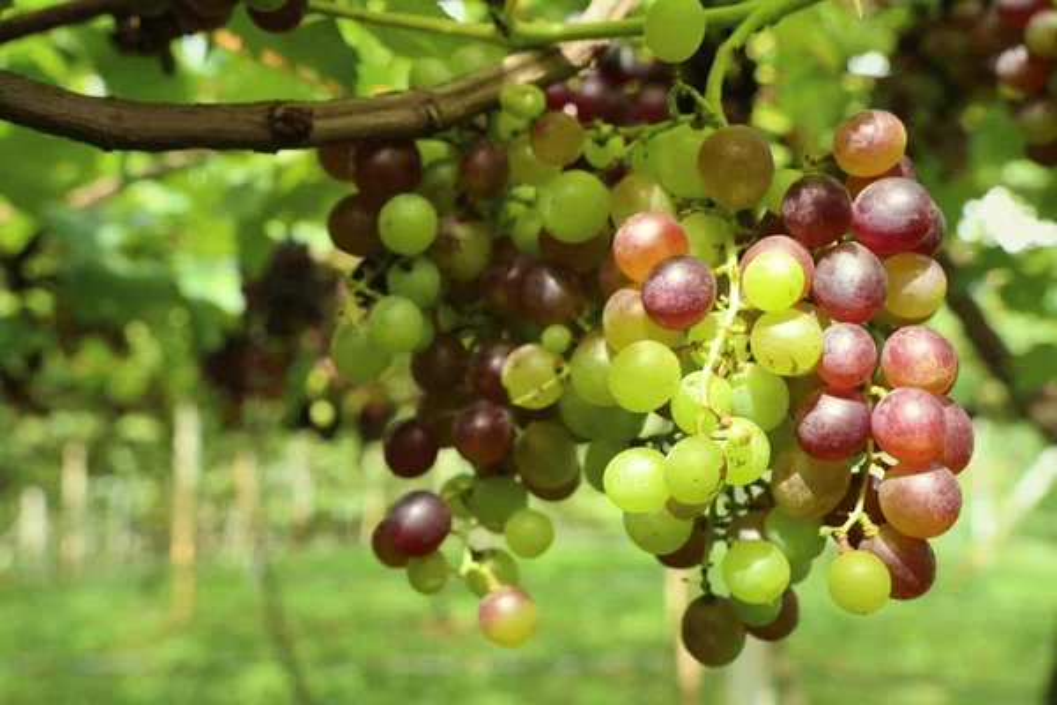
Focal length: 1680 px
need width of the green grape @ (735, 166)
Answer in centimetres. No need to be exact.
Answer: ~2 centimetres
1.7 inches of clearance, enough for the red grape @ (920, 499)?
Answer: Yes
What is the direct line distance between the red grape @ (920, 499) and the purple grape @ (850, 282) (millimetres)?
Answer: ~56 millimetres
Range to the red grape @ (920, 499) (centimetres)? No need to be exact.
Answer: ~41 centimetres
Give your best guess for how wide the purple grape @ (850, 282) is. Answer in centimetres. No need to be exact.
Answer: ~2 centimetres
